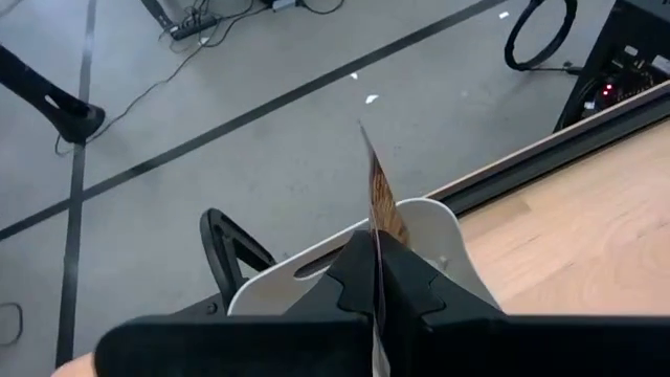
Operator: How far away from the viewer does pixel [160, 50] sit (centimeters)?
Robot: 204.2 centimeters.
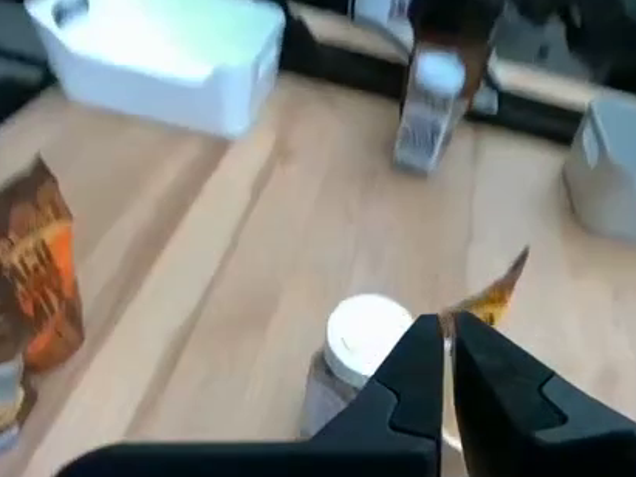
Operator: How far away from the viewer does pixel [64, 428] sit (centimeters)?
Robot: 29.8 centimeters.
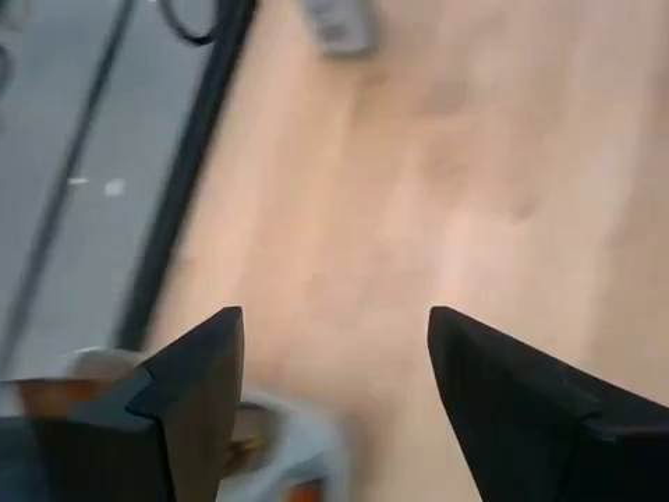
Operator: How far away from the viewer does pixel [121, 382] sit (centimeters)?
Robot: 6.6 centimeters.
